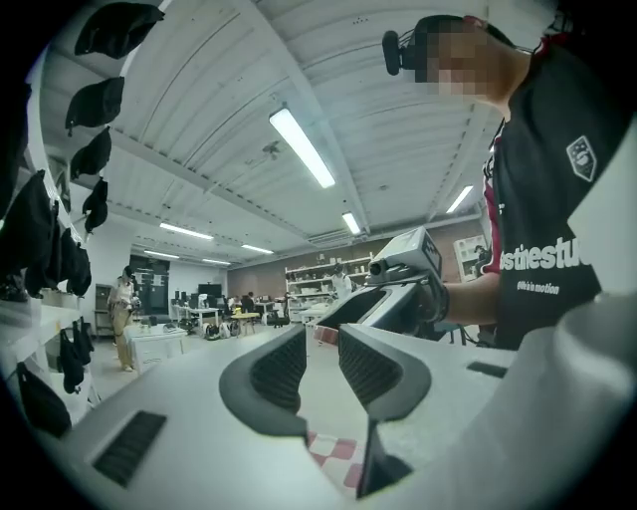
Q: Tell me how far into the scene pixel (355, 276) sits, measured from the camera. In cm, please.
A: 438.7 centimeters.
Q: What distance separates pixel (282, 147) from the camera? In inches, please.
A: 65.1 inches.
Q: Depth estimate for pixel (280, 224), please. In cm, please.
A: 352.1 centimeters.
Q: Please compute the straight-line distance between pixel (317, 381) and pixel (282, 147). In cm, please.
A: 294.4 centimeters.
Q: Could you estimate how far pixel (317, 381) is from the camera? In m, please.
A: 1.514 meters.
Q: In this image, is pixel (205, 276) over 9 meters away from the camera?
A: No.
